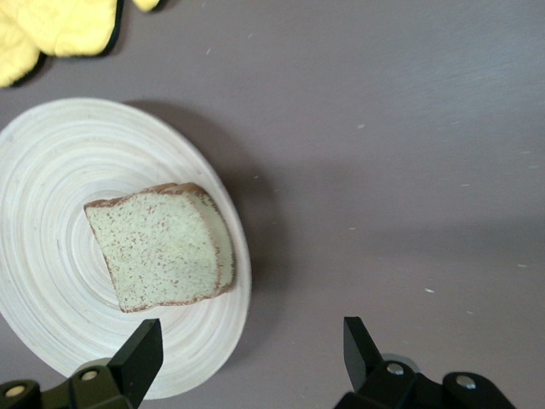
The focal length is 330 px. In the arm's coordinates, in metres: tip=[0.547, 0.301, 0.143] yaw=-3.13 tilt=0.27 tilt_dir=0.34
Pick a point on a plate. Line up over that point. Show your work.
Plate: at (72, 152)
Spot straight below the gripper: (301, 240)
Gap right in the image: about -0.211 m
Gap up in the image: about 0.081 m
Image right, in the arm's axes = (cos(yaw), sin(yaw)) = (cos(-3.13), sin(-3.13)) = (-1.000, -0.012)
Image up, in the arm's axes = (-sin(yaw), cos(yaw)) = (0.012, -1.000)
Move = gap right * image right + gap up * image up = -0.211 * (-1.000, -0.012) + 0.081 * (0.012, -1.000) = (0.212, -0.078) m
Goal = tip + move = (0.547, 0.301) + (0.212, -0.078) = (0.759, 0.223) m
Distance to move = sqrt(0.212^2 + (-0.078)^2) = 0.226 m
Lined up before the move (within 0.02 m)? 0.226 >= 0.02, so no
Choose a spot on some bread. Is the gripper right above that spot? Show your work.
Bread: at (163, 239)
Spot straight below the gripper: (301, 240)
Gap right in the image: about -0.116 m
Gap up in the image: about 0.005 m
Image right, in the arm's axes = (cos(yaw), sin(yaw)) = (cos(-3.13), sin(-3.13)) = (-1.000, -0.012)
Image up, in the arm's axes = (-sin(yaw), cos(yaw)) = (0.012, -1.000)
Move = gap right * image right + gap up * image up = -0.116 * (-1.000, -0.012) + 0.005 * (0.012, -1.000) = (0.116, -0.004) m
Goal = tip + move = (0.547, 0.301) + (0.116, -0.004) = (0.663, 0.297) m
Distance to move = sqrt(0.116^2 + (-0.004)^2) = 0.116 m
Lined up (within 0.02 m)? 0.116 >= 0.02, so no
